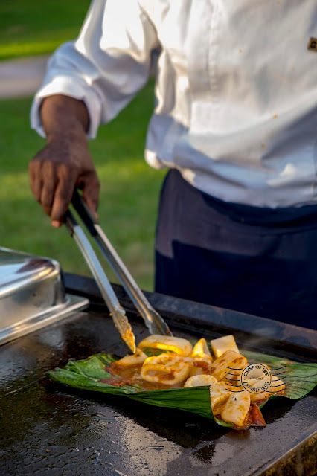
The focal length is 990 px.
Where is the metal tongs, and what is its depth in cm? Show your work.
Location: (117, 268)
Endpoints: (74, 193), (149, 332)
Size in the image = √((149 − 74)² + (332 − 193)²) = 158 px
Real size ≈ 22.1 cm
Distance from the camera = focal length × real size ÷ size in the image = 990 × 22.1 ÷ 158 = 138.5 cm
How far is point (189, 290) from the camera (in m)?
1.637
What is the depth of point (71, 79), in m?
1.617
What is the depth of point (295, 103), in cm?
145.1
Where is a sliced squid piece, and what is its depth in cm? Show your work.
Location: (167, 344)
Endpoints: (141, 341), (192, 347)
Size in the image = √((192 − 141)² + (347 − 341)²) = 51 px
Real size ≈ 6.4 cm
Distance from the camera = focal length × real size ÷ size in the image = 990 × 6.4 ÷ 51 = 124.2 cm
